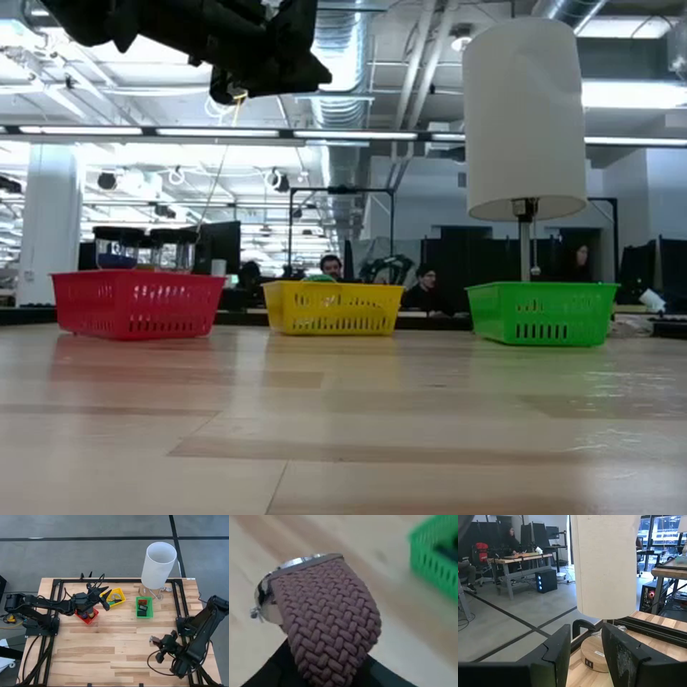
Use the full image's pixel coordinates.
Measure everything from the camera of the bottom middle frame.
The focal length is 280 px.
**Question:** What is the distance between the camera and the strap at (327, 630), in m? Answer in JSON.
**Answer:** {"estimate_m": 0.078}

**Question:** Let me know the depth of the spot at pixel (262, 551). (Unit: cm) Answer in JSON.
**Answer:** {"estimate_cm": 36.0}

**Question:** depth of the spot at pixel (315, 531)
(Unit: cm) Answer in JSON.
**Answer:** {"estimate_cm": 38.1}

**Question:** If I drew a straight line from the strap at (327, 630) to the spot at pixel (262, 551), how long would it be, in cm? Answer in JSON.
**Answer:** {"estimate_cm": 31.0}

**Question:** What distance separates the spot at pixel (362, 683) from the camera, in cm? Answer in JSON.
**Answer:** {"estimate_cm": 6.6}

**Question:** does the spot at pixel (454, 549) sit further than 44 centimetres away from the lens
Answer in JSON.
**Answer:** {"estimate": false}

